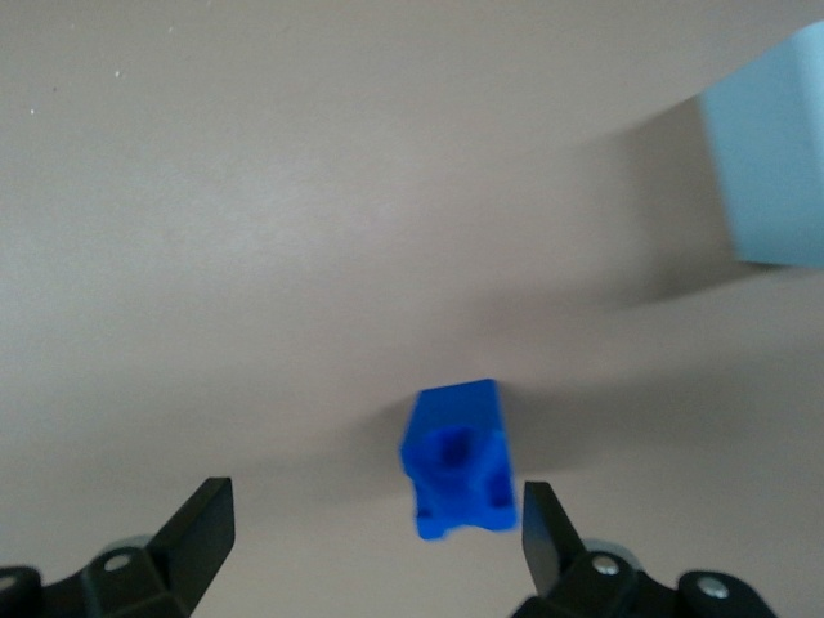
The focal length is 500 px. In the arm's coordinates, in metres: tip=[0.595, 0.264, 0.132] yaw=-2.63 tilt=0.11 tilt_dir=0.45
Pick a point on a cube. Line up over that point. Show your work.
Cube: pixel (771, 168)
Going straight down, the gripper lands at: (428, 372)
Error right in the picture ≈ 0.156 m
Error up in the picture ≈ 0.102 m
Picture right, in the arm's axes = (cos(yaw), sin(yaw)) = (cos(-2.63), sin(-2.63)) = (-0.872, -0.490)
Picture up, in the arm's axes = (-sin(yaw), cos(yaw)) = (0.490, -0.872)
Move = error right * picture right + error up * picture up = 0.156 * (-0.872, -0.490) + 0.102 * (0.490, -0.872) = (-0.086, -0.165) m
New position = tip + move = (0.595, 0.264) + (-0.086, -0.165) = (0.509, 0.099) m
Distance to move = sqrt((-0.086)^2 + (-0.165)^2) = 0.186 m
Lined up before moving (within 0.02 m)? 0.186 >= 0.02, so no
